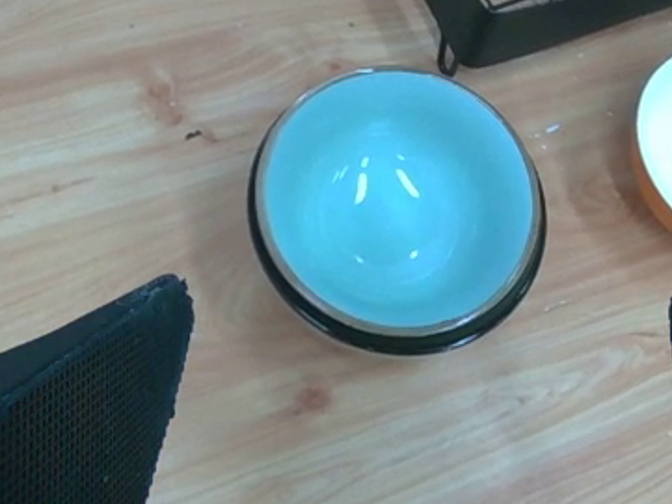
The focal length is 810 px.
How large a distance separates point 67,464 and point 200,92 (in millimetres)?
337

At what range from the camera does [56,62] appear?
0.420m

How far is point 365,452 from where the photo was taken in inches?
14.81

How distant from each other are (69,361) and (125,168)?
12.33 inches

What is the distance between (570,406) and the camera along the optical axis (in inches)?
15.40

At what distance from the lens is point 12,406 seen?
9.3cm

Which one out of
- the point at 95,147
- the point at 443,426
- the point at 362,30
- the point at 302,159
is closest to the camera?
the point at 302,159

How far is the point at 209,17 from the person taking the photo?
43.7 centimetres

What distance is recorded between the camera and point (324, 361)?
0.387 metres

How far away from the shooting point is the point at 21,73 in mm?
416

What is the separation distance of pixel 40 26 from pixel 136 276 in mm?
144

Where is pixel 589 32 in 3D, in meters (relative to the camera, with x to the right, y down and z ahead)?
(0.143, -0.124, 0.434)

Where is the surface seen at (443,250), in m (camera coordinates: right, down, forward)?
(0.050, -0.001, 0.365)

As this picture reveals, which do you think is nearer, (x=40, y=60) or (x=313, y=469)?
(x=313, y=469)

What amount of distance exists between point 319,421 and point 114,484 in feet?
0.858

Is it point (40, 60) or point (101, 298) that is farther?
point (40, 60)

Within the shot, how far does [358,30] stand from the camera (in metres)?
0.444

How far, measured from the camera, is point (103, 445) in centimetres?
11.7

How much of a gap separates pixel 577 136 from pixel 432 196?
0.387 ft

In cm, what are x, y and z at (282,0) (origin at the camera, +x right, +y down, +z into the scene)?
(-2.9, -14.0, 44.5)

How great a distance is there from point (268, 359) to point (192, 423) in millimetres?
43

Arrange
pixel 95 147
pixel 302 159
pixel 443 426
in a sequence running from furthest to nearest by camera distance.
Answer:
pixel 95 147 → pixel 443 426 → pixel 302 159
